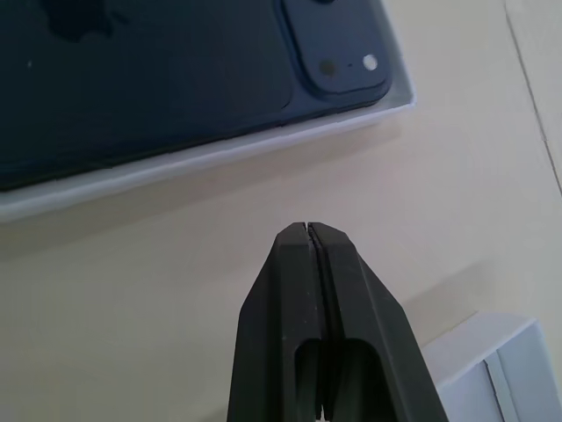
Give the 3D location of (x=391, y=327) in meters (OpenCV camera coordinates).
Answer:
(0.021, 0.022, 0.064)

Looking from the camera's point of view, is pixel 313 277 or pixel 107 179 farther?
pixel 107 179

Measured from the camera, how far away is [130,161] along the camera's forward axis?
0.338ft

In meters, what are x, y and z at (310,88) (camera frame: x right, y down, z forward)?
(0.012, -0.044, 0.124)

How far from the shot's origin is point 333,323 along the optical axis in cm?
6.1

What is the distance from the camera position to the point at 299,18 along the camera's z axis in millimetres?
126

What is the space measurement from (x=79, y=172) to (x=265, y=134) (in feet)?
0.19

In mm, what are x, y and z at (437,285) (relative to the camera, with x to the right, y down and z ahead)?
(82, 38, 175)

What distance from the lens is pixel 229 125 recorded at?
0.11 metres

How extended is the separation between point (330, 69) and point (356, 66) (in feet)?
0.04

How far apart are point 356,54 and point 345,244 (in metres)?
0.09

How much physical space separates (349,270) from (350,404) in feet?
0.08

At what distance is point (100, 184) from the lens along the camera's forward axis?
103 millimetres

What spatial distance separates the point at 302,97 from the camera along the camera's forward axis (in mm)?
123

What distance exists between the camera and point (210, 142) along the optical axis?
0.11 m

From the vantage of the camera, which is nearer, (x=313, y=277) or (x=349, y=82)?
(x=313, y=277)

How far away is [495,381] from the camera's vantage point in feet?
0.59

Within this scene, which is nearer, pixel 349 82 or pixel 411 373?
pixel 411 373

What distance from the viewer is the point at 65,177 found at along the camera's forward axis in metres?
0.10

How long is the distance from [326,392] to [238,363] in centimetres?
1.8

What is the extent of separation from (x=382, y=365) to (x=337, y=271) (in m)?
0.02
